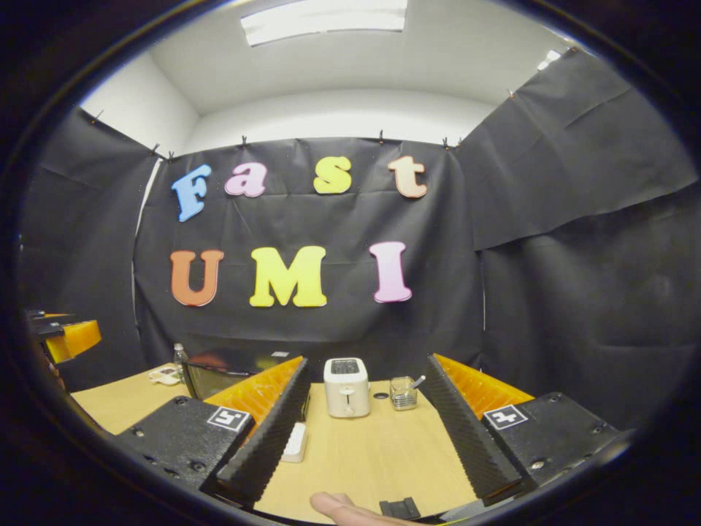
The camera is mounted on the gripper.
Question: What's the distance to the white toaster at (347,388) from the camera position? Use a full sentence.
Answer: The distance from the camera to the white toaster at (347,388) is 543 millimetres.

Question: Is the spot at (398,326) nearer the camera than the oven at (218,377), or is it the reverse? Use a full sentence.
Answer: In this photo, of the spot at (398,326) and the oven at (218,377), the one closer to the camera is the oven at (218,377).

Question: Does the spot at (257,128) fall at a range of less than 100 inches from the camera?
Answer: yep

